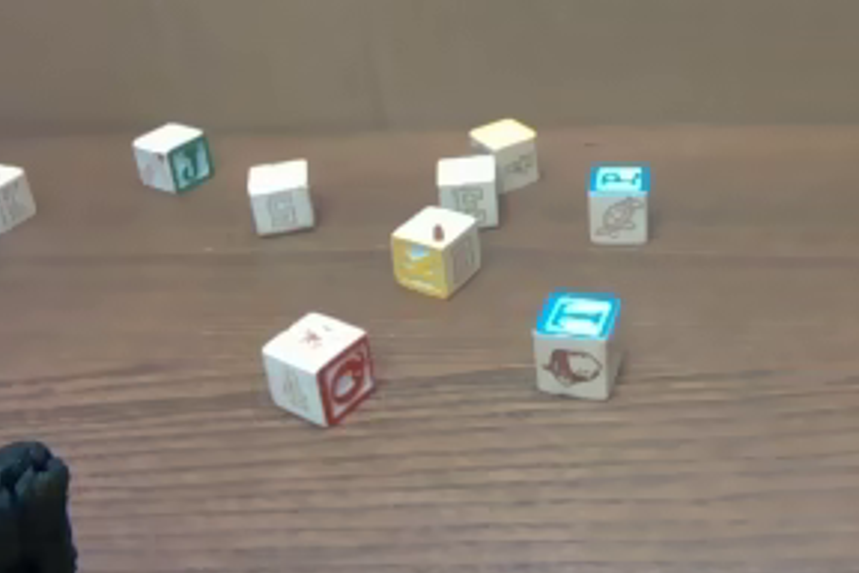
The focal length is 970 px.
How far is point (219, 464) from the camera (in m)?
0.367
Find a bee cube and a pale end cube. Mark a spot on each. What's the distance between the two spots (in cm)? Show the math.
Bee cube: pixel (574, 338), depth: about 38.1 cm
Pale end cube: pixel (317, 356), depth: about 37.6 cm
Difference in the image plane: about 10.0 cm
Depth difference = 38.1 - 37.6 = 0.5 cm
Distance = sqrt(difference in the image plane^2 + depth difference^2) = sqrt(10.0^2 + 0.5^2) = 10.0 cm
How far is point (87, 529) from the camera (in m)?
0.340
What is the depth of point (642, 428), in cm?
37.3
